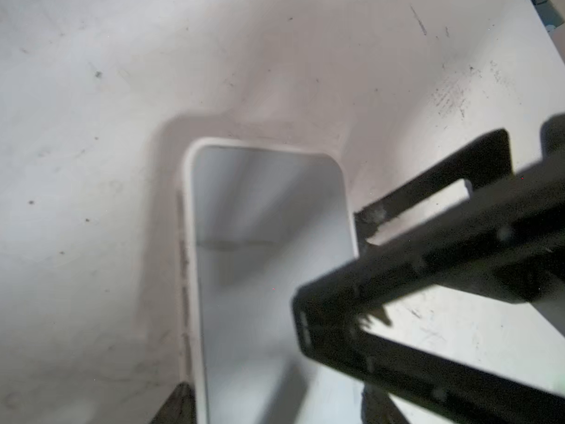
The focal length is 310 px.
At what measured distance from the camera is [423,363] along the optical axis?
0.066 meters

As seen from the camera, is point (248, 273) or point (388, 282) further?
point (248, 273)

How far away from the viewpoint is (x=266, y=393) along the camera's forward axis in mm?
100

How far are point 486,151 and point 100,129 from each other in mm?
148

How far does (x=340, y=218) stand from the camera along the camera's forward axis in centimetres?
12.8

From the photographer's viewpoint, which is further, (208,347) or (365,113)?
(365,113)

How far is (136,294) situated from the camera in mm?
106

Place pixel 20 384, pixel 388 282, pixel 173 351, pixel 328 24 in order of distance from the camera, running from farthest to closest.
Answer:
pixel 328 24
pixel 173 351
pixel 20 384
pixel 388 282

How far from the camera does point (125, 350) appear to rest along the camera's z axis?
4.00 inches

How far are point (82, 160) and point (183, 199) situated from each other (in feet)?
0.124

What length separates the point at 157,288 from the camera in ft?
0.360

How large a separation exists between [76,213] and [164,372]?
58 millimetres

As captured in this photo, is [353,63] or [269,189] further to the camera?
[353,63]

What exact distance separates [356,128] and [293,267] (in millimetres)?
94

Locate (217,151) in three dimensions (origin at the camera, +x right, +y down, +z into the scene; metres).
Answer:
(-0.022, -0.019, 0.107)

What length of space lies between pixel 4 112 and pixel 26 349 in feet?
0.223

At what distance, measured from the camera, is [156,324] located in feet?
0.353

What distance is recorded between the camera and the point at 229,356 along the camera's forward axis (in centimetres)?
9.7

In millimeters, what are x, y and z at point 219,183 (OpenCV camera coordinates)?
(-21, -9, 105)

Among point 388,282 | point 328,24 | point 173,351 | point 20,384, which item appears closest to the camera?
point 388,282

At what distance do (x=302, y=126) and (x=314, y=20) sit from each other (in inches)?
2.51

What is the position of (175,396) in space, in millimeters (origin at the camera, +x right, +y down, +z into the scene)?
(-29, 47, 83)

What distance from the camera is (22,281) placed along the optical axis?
0.298 ft
